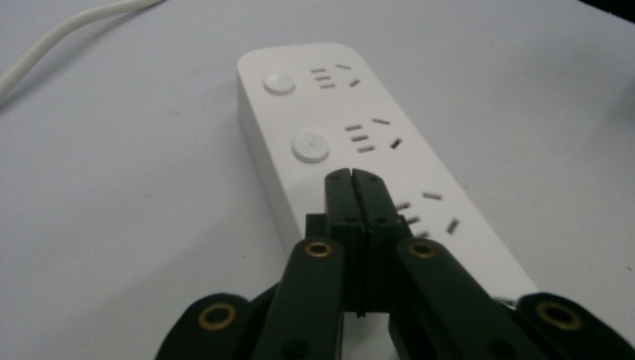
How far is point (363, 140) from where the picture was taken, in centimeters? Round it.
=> I'd say 13 cm.
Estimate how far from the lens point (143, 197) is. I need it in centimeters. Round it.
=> 14 cm from the camera.
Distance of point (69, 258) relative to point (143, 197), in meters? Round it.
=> roughly 0.03 m
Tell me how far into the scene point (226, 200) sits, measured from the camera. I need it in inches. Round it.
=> Somewhere near 6 in.
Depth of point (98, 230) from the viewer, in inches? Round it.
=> Looks like 5 in.
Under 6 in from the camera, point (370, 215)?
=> Yes.
